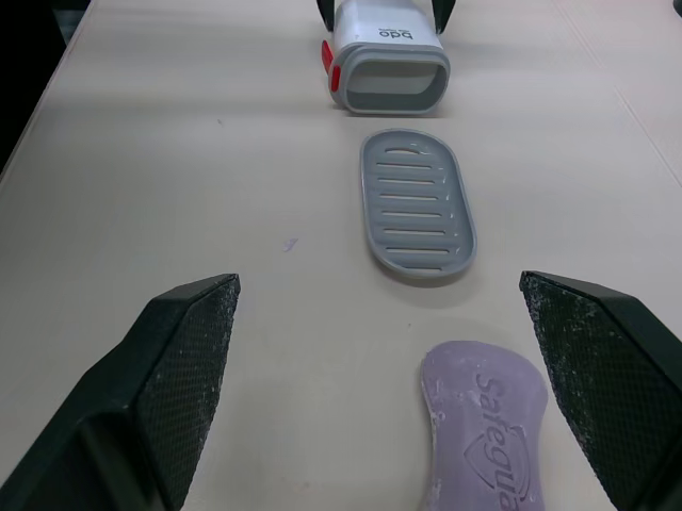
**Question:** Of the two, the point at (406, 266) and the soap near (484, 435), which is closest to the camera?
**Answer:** The soap near (484, 435).

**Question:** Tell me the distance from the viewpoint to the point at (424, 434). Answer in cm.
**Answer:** Around 15.8 cm.

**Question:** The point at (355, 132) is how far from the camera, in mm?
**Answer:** Around 266 mm.

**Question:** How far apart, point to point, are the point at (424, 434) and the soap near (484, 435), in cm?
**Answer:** Around 2.3 cm.

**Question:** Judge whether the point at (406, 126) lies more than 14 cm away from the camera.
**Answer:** Yes.

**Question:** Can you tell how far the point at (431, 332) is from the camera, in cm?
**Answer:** Around 18.5 cm.

